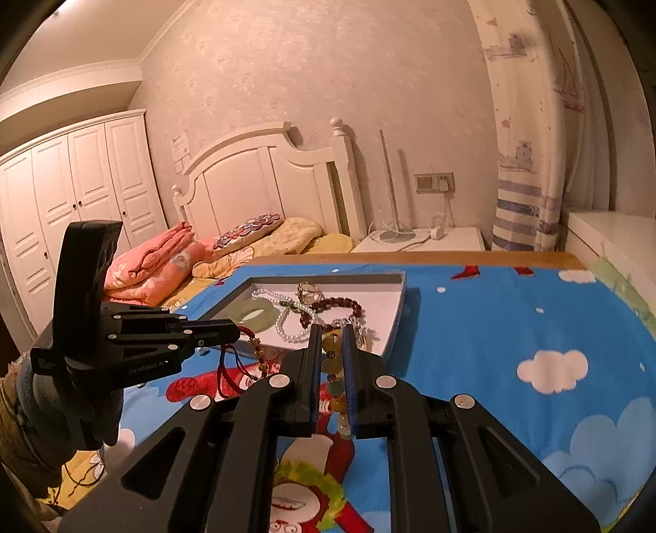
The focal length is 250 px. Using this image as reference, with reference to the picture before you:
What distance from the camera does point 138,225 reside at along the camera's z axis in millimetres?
1817

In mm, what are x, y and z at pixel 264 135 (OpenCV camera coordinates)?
(-350, -730, 1185)

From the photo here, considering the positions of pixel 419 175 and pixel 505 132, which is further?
pixel 419 175

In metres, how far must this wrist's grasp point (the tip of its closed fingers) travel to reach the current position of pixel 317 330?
0.02

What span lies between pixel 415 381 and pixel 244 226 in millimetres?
1112

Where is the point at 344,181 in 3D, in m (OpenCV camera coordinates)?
(0.068, -0.410, 1.105)

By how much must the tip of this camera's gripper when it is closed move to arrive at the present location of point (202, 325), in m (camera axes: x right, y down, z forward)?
(-0.105, 0.008, 0.056)

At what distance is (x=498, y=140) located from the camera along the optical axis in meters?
0.61

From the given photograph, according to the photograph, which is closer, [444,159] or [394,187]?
[444,159]

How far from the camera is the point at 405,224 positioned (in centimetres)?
113.2

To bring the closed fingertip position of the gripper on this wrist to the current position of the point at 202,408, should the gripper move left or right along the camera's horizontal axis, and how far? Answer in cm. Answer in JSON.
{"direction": "left", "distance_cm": 3.6}

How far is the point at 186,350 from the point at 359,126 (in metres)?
1.15

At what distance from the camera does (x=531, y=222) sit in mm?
568

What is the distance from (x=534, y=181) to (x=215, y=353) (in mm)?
871

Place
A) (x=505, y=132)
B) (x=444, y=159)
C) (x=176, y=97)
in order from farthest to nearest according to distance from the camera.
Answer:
(x=176, y=97) → (x=444, y=159) → (x=505, y=132)

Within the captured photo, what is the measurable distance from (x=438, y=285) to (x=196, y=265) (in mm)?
1223

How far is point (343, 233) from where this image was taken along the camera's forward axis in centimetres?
127.7

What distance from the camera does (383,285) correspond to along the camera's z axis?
1.222ft

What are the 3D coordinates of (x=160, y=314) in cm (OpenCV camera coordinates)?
(-15.1, 3.9, 18.8)

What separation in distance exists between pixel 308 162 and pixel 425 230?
64.1 centimetres

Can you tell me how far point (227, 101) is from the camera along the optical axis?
1.23 meters

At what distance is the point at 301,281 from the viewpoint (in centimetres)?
43.2

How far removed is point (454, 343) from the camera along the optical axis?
0.810 ft

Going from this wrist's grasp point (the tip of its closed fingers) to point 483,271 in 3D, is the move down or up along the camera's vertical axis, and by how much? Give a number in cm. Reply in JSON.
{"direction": "up", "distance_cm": 3.7}

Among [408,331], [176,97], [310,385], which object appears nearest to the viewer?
[310,385]

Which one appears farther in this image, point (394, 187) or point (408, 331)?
point (394, 187)
